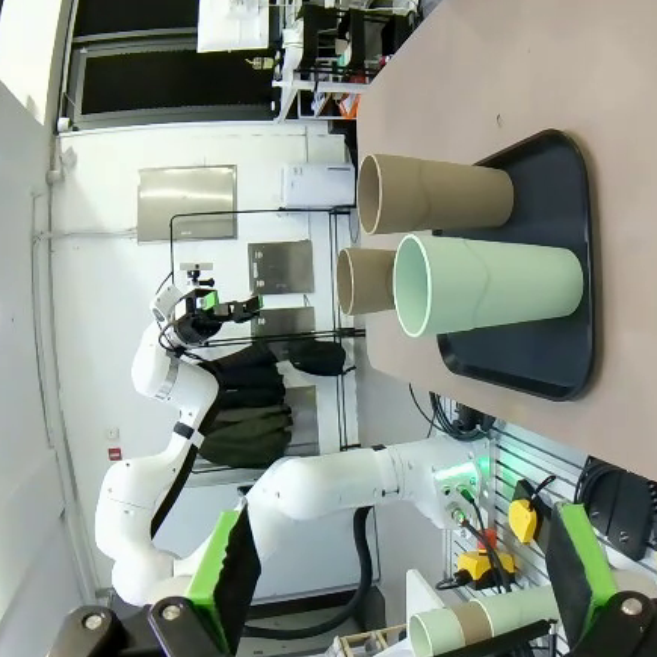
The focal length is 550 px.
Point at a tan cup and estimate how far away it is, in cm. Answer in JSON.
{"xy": [407, 195], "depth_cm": 51.8}
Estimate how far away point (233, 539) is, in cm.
12.4
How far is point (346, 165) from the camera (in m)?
4.189
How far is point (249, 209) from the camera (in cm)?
414.6
